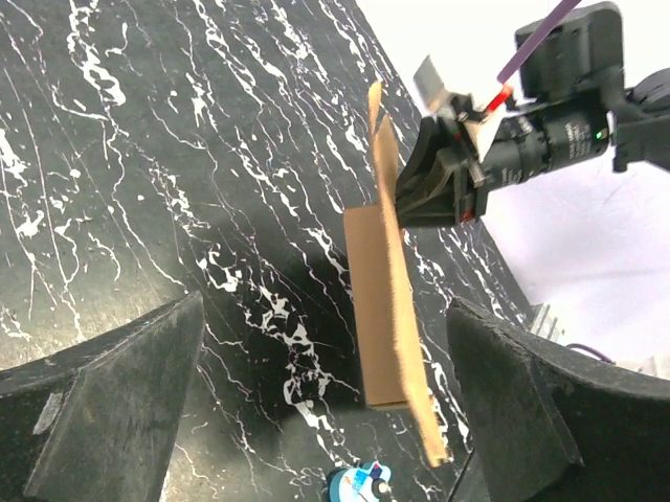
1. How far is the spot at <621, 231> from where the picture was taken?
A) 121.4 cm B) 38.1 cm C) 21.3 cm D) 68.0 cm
D
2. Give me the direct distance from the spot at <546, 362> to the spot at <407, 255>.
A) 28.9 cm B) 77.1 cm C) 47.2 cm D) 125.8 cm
C
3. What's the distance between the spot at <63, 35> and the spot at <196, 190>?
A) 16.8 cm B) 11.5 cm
A
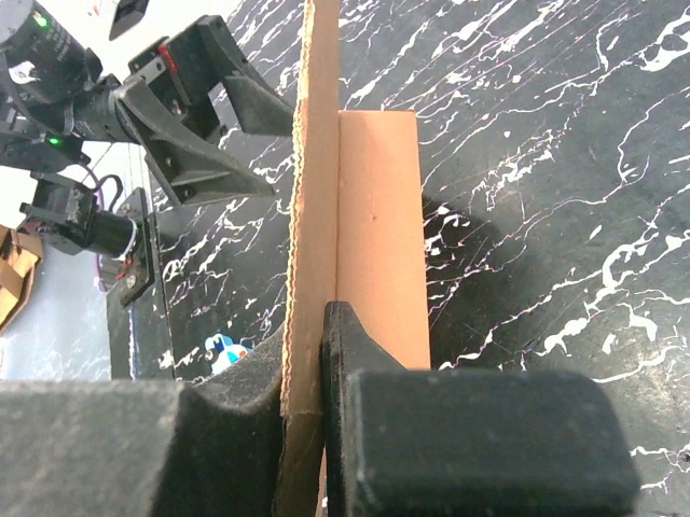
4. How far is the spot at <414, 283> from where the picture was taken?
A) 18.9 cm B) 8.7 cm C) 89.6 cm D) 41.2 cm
A
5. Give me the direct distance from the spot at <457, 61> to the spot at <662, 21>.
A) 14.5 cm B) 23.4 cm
A
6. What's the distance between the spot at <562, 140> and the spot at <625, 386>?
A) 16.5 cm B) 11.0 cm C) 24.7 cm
A
